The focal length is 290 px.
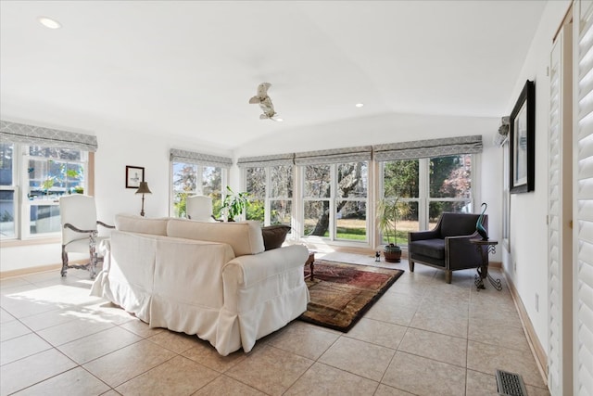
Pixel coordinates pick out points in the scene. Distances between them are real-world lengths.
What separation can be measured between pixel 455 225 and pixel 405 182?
4.26 ft

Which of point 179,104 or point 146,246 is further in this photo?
point 179,104

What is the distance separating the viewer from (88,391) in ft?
5.42

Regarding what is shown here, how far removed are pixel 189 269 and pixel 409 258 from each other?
3.19m

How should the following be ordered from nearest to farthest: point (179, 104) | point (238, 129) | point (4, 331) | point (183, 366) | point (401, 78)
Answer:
point (183, 366) < point (4, 331) < point (401, 78) < point (179, 104) < point (238, 129)

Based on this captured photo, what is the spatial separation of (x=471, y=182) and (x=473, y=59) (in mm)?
2526

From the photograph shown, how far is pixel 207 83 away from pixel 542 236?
12.8 feet

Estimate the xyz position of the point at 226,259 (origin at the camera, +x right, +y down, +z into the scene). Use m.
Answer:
(-0.50, 0.44, 2.10)

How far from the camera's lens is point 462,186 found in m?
4.85

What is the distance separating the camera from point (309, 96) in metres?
4.41

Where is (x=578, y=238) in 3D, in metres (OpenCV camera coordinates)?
(1.14, 0.17, 1.19)

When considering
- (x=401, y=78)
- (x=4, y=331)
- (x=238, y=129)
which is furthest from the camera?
(x=238, y=129)

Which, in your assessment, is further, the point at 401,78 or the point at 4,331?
the point at 401,78

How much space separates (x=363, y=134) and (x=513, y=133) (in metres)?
2.80

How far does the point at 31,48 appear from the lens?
2.89 meters

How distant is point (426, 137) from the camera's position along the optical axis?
5.02 metres

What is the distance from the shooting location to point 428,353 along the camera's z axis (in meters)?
2.06

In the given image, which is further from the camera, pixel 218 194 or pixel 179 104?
pixel 218 194

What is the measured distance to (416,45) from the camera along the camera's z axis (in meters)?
2.70

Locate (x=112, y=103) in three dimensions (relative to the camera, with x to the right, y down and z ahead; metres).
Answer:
(-2.66, -1.37, 4.24)

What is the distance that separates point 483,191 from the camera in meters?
4.61

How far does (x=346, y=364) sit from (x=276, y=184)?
524 centimetres

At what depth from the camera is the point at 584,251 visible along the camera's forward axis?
3.76 ft
